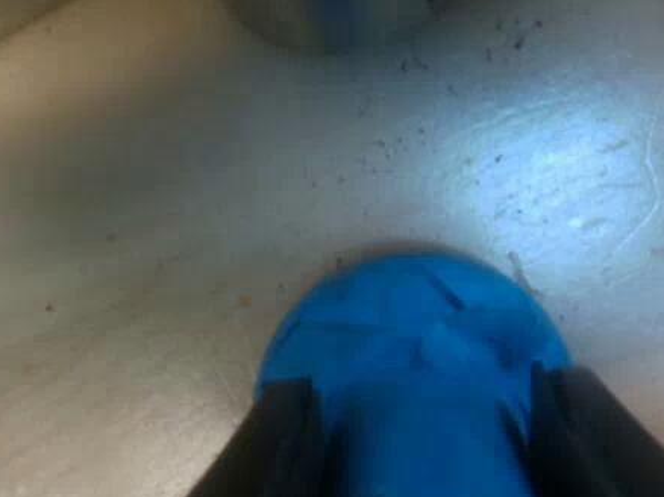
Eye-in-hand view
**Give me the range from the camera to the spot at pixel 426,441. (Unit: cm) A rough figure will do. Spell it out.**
Nine centimetres

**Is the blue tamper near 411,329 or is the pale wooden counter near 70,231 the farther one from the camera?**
The pale wooden counter

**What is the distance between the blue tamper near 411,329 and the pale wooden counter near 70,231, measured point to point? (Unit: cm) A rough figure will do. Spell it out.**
Six centimetres

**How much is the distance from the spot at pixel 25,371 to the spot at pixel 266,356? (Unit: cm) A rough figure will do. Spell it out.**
Four centimetres

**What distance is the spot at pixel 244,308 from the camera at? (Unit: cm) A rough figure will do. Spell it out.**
Fourteen centimetres

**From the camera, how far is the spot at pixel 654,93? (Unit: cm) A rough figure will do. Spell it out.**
Fourteen centimetres

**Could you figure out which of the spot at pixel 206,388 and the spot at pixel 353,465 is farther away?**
The spot at pixel 206,388

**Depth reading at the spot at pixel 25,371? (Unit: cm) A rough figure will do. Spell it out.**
Fifteen centimetres

